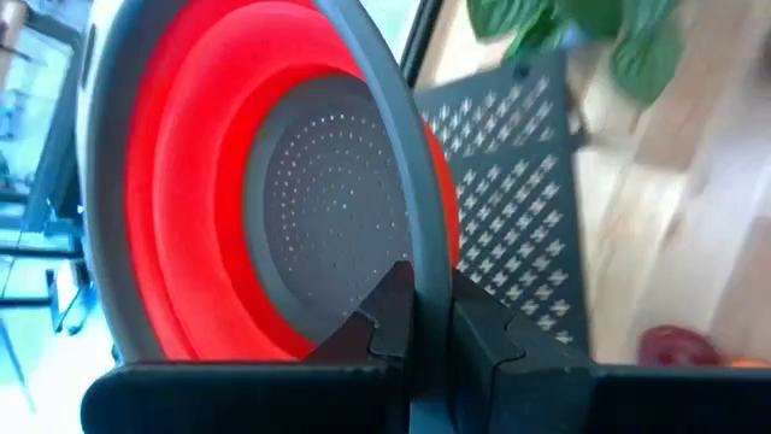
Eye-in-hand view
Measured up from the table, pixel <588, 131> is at 0 centimeters.
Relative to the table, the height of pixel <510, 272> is 14 centimeters.
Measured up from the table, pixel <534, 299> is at 14 centimeters.
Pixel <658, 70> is 5 centimeters above the table.
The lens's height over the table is 36 centimeters.
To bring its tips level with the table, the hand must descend 26 centimeters.
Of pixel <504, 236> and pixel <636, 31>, pixel <636, 31> is lower.
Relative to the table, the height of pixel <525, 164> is 14 centimeters.
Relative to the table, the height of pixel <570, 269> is 14 centimeters.
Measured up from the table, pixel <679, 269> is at 0 centimeters.
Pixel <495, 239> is 14 centimeters above the table.
